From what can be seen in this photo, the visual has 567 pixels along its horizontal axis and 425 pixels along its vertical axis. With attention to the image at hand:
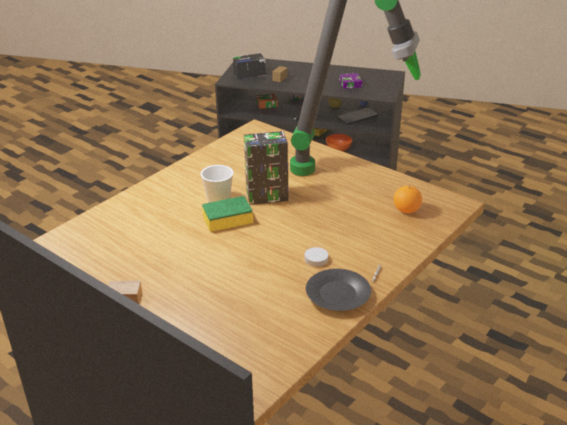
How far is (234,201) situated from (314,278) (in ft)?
1.085

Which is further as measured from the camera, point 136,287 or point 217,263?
point 217,263

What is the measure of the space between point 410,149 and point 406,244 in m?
2.295

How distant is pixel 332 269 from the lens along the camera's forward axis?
1628 millimetres

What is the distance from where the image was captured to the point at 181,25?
4674 millimetres

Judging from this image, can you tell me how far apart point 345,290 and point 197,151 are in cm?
73.3

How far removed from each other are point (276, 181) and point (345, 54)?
9.272 feet

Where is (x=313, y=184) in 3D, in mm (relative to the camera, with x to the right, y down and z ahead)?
(80, -75, 1956)

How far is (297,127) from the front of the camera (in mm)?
1943

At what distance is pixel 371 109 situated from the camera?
3.065 meters

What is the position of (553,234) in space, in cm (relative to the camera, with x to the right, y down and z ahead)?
(121.4, 9.7, 329.4)

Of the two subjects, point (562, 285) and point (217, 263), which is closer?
point (217, 263)

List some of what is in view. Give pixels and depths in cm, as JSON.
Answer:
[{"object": "cup", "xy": [217, 182], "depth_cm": 181.5}, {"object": "cap", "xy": [316, 256], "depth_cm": 166.8}]

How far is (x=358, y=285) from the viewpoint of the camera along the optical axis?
1590mm

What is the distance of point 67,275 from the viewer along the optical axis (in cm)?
143.9

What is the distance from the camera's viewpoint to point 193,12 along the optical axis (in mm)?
4607

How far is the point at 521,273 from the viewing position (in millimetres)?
3060

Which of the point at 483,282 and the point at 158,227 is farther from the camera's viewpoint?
the point at 483,282
